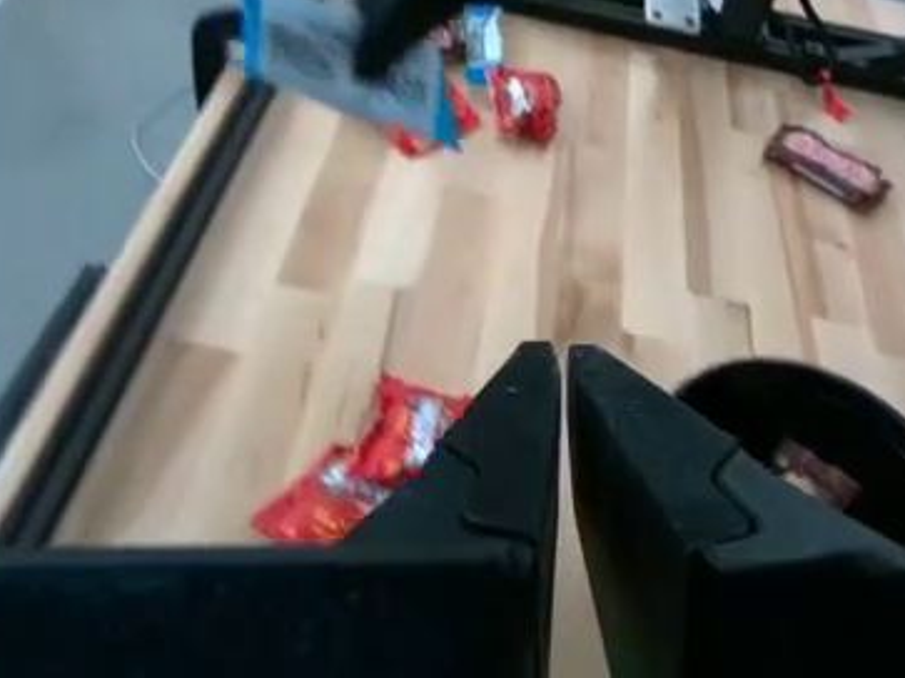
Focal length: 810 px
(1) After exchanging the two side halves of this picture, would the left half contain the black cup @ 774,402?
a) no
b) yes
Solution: b
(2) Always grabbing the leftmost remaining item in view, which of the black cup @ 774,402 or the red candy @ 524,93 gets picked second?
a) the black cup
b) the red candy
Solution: a
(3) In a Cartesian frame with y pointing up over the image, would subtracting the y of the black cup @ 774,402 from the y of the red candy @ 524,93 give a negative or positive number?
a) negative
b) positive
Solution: b
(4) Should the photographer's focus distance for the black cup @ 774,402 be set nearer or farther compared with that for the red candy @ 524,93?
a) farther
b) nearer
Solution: b
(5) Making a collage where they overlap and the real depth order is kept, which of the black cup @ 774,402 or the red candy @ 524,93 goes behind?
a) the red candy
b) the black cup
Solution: a
